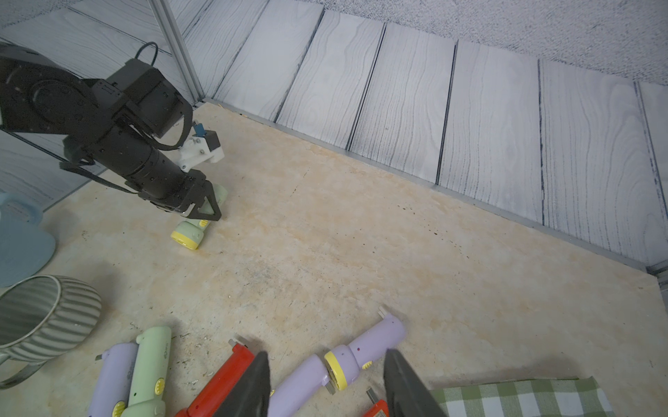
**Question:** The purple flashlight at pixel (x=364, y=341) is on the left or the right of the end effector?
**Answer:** right

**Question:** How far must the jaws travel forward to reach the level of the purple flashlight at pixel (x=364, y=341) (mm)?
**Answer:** 159

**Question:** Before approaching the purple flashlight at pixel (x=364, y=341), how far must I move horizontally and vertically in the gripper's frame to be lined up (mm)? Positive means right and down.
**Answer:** (46, 194)

